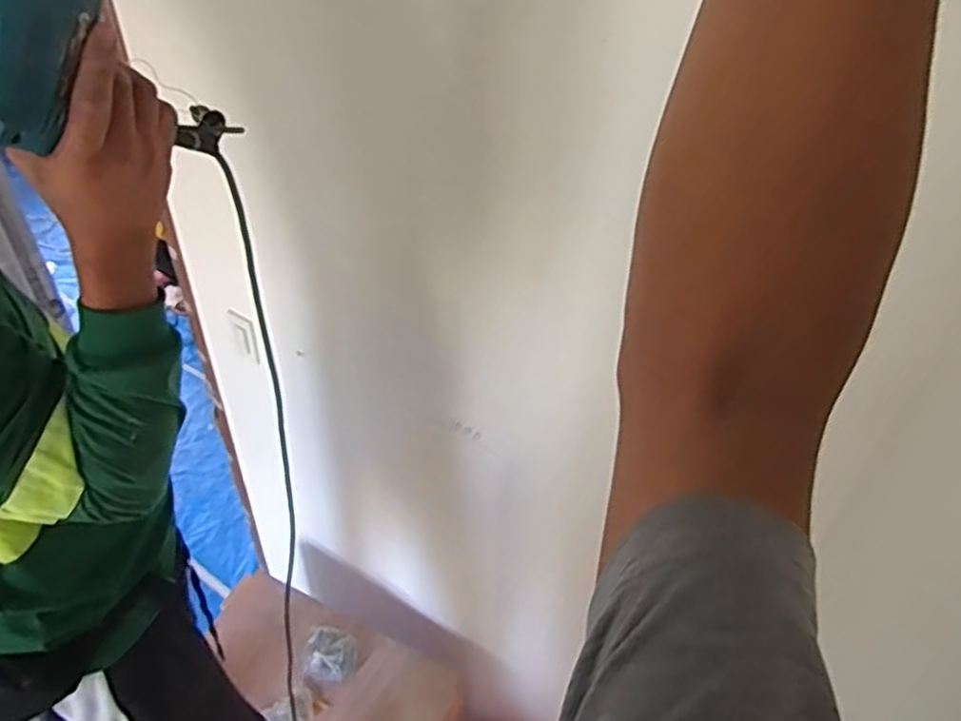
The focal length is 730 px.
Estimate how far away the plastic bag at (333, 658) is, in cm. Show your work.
Edge pixels: (328, 625), (328, 684)
True size ≈ 13.8 cm
Size in pixels = 684 − 625 = 59 px
Distance = focal length × true size ÷ size in pixels = 730 × 13.8 ÷ 59 = 170.7 cm
